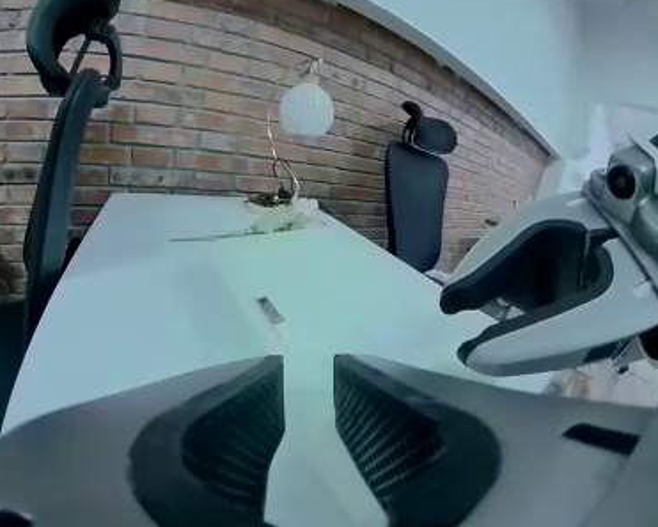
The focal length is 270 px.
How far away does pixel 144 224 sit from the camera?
1.464ft

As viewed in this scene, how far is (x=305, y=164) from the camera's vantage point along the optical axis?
2.831 feet

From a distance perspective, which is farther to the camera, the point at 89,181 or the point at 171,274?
the point at 89,181

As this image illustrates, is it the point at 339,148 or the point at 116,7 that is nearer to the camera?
the point at 116,7

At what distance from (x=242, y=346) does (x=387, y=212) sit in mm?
714

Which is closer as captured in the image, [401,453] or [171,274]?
[401,453]

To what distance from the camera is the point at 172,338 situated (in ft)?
0.786

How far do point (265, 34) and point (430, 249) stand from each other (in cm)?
97.6

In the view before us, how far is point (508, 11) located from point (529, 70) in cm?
42.9

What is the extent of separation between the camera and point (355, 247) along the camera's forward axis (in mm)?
576

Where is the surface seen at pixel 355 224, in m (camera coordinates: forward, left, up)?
(1.110, -0.113, 0.163)

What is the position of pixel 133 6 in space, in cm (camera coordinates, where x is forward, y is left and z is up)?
(38.0, 48.2, 62.8)

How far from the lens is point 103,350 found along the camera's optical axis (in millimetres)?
195

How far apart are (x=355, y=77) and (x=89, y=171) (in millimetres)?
890

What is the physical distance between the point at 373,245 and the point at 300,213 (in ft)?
0.679

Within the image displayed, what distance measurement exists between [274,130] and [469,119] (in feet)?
3.606

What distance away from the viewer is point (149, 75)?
1.624ft

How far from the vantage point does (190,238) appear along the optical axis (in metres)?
0.440

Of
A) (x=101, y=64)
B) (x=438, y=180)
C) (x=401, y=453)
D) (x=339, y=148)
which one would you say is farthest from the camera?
(x=438, y=180)

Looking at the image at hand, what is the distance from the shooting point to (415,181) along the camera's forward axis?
90.8cm

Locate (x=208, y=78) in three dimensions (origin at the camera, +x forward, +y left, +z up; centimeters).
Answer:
(57.7, 32.5, 49.6)

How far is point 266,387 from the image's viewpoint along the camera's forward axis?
102mm

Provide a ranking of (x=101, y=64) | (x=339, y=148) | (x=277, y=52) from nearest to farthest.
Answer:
(x=101, y=64) → (x=277, y=52) → (x=339, y=148)
